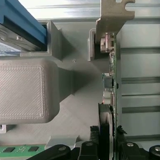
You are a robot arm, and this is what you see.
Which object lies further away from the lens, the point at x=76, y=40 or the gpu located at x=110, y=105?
The point at x=76, y=40.
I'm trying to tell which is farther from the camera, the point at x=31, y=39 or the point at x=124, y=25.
The point at x=124, y=25.
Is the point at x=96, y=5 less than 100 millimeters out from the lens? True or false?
False.
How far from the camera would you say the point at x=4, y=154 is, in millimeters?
198 millimeters.
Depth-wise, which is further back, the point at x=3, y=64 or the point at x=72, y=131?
The point at x=72, y=131.
